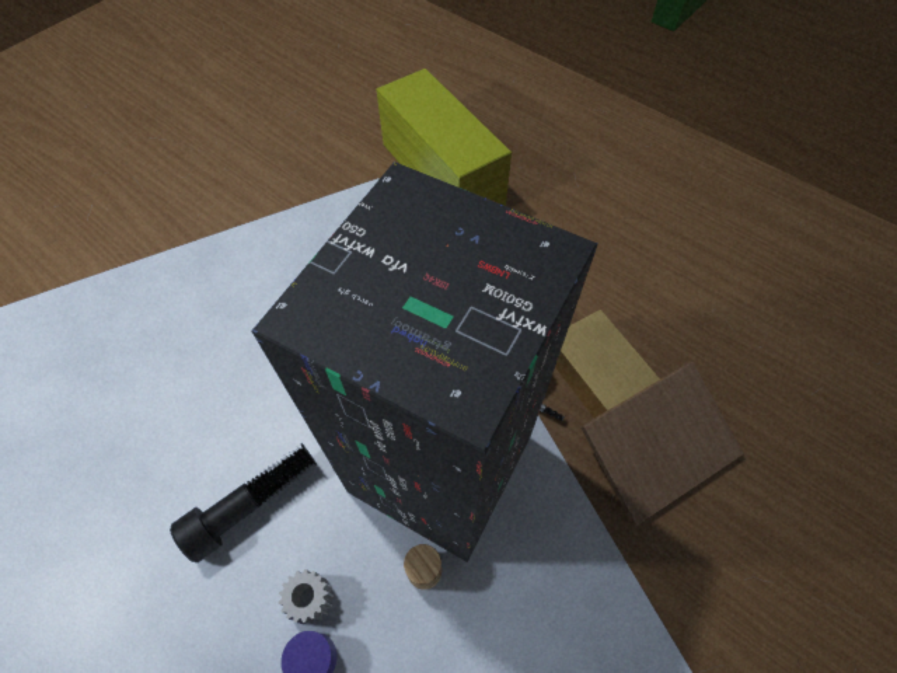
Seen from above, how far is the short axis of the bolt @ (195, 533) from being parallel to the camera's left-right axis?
About 51°.
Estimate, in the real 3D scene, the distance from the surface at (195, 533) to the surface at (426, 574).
About 14.7 centimeters.
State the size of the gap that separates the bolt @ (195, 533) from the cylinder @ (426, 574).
About 8.9 centimeters.
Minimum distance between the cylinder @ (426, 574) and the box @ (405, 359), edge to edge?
About 0.6 centimeters.
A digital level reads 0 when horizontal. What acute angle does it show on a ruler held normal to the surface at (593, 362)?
About 90°.
